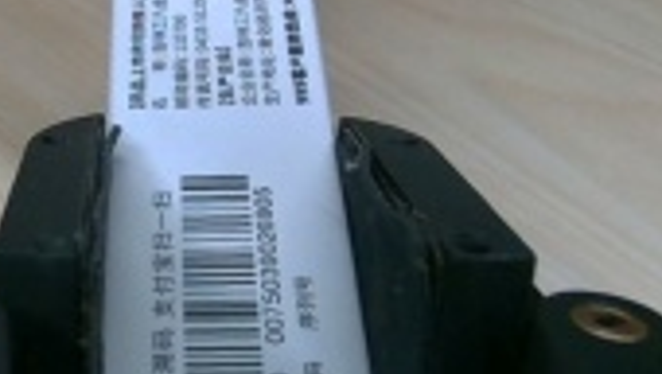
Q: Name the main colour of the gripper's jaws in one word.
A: Black
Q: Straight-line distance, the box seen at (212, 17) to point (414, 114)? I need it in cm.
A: 12.8
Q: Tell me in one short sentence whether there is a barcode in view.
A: Yes, there is a barcode in view.
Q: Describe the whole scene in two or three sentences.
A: A white item printed with Chinese text and a barcode sits between two dark gripper jaws. Behind it is a pale, wood-like surface, and part of a dark fitting with a brass-coloured ring shows at the lower right.
